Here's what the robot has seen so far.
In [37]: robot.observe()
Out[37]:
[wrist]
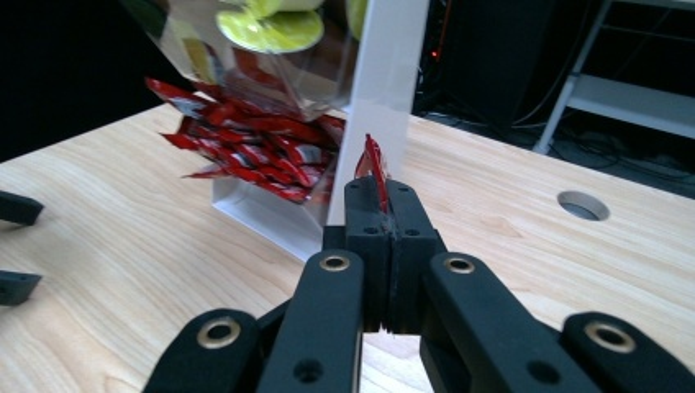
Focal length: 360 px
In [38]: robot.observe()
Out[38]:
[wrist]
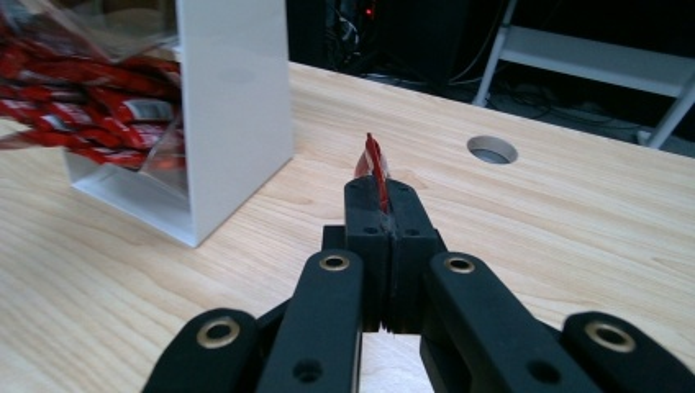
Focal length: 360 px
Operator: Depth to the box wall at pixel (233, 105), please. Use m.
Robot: 0.234m
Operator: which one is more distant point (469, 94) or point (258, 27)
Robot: Point (469, 94)
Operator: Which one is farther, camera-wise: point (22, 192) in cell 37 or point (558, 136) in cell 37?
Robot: Point (558, 136) in cell 37
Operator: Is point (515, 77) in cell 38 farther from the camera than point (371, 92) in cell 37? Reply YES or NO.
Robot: YES
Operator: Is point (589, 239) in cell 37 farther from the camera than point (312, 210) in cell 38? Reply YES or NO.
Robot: YES
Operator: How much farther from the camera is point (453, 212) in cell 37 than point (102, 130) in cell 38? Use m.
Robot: 0.161m
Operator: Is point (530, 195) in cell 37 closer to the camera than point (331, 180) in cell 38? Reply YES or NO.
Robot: NO
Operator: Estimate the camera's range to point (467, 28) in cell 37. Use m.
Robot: 1.592m
